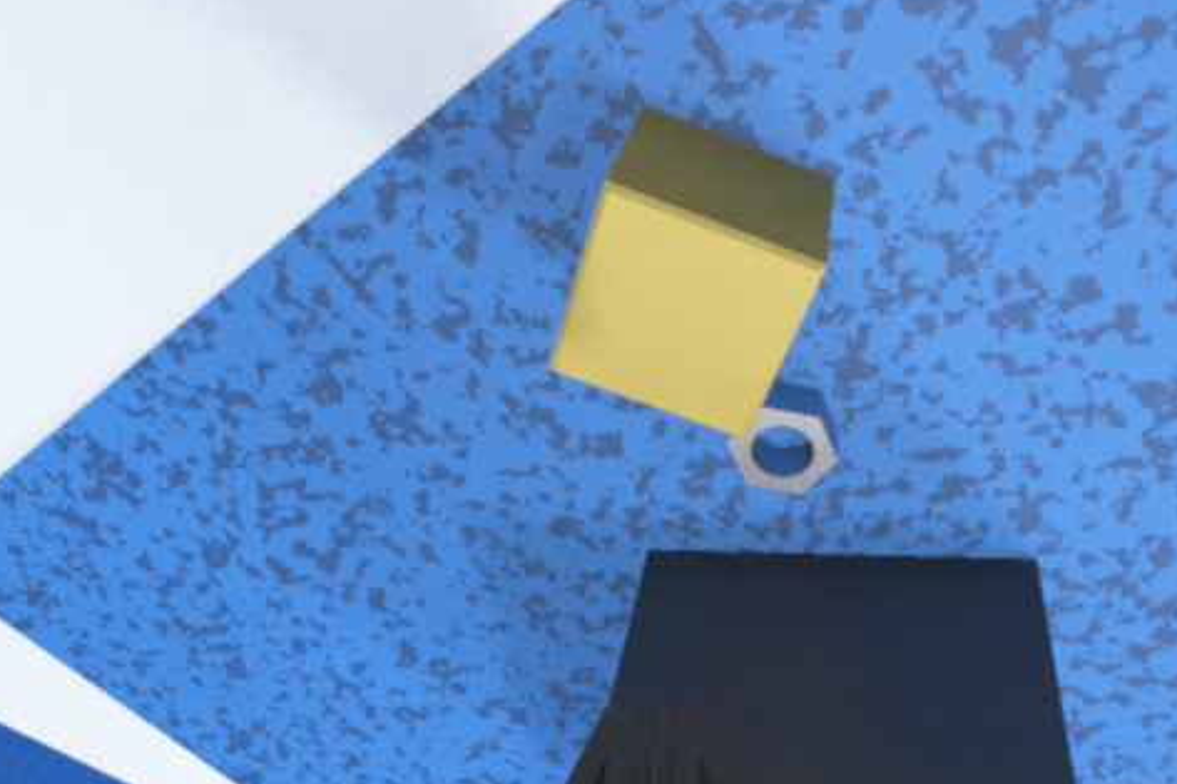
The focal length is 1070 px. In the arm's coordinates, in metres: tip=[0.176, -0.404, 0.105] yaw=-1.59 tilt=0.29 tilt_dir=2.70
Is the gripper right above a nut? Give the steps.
Nut: at (797, 459)
Spot straight below the gripper: (722, 399)
Gap right in the picture ≈ 0.012 m
Gap up in the picture ≈ -0.034 m
Picture right, in the arm's axes = (cos(yaw), sin(yaw)) = (cos(-1.59), sin(-1.59)) = (-0.019, -1.000)
Picture up, in the arm's axes = (-sin(yaw), cos(yaw)) = (1.000, -0.019)
Move = gap right × picture right + gap up × picture up = 0.012 × (-0.019, -1.000) + (-0.034) × (1.000, -0.019) = (-0.034, -0.011) m
Goal = tip + move = (0.176, -0.404) + (-0.034, -0.011) = (0.142, -0.415) m
Distance to move = √((-0.034)² + (-0.011)²) = 0.036 m
Lined up (within 0.02 m)? 0.036 ≥ 0.02, so no
